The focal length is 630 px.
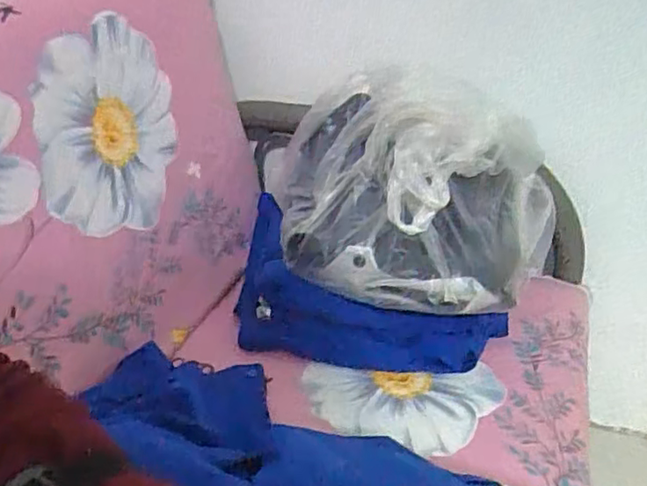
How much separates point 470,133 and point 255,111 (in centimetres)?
43.6

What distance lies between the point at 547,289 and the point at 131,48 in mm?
637

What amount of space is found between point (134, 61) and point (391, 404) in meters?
0.503

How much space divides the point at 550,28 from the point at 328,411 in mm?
518

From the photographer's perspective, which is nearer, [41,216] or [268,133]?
[41,216]

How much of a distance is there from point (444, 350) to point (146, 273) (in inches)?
14.82

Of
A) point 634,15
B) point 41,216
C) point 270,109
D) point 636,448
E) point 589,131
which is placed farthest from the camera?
point 636,448

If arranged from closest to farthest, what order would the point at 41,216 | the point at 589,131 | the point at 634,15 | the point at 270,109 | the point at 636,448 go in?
the point at 41,216
the point at 634,15
the point at 589,131
the point at 270,109
the point at 636,448

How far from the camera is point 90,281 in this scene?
2.255 feet

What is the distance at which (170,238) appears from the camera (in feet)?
2.676

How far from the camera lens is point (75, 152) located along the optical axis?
67.1 cm

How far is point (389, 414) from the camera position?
2.386ft

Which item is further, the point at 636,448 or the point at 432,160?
the point at 636,448

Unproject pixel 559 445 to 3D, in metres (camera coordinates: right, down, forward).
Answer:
(0.259, 0.221, 0.689)

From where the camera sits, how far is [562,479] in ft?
2.129

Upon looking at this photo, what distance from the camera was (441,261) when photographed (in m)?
0.721

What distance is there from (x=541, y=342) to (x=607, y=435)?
0.473 meters

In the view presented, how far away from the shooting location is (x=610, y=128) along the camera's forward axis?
2.803ft

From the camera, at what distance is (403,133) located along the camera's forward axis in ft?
2.443

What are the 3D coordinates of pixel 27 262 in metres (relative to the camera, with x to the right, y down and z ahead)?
(-0.285, 0.019, 0.606)

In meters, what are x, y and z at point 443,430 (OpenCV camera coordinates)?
(0.134, 0.209, 0.705)

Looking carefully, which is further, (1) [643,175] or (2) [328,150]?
(1) [643,175]

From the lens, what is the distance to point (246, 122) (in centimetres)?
106.2
